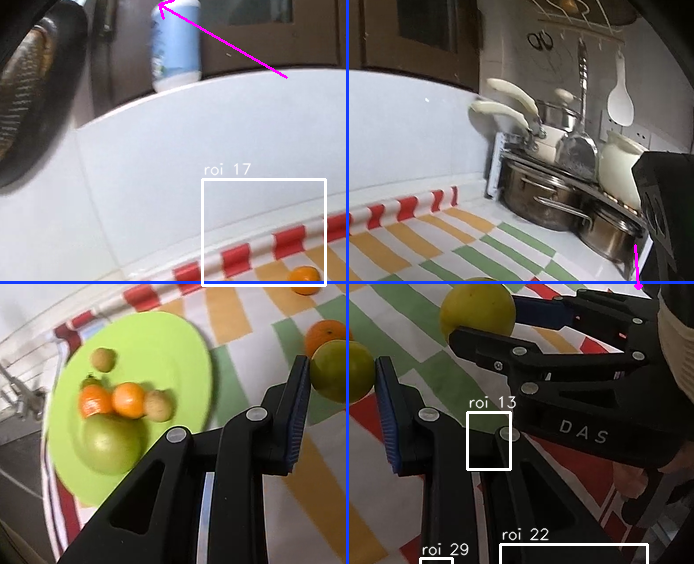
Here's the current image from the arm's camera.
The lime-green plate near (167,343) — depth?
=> 224 mm
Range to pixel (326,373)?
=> 106 mm
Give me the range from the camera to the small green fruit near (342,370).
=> 106 mm
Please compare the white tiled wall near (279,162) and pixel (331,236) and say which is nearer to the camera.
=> The white tiled wall near (279,162)
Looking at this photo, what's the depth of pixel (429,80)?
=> 420 mm
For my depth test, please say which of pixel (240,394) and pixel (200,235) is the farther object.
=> Pixel (200,235)
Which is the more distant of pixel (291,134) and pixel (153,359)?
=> Pixel (291,134)
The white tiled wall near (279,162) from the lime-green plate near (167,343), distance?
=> 247 mm
